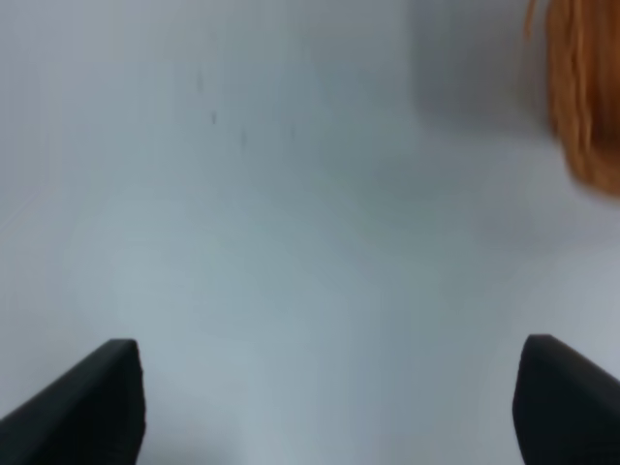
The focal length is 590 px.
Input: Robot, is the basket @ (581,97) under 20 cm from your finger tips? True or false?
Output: false
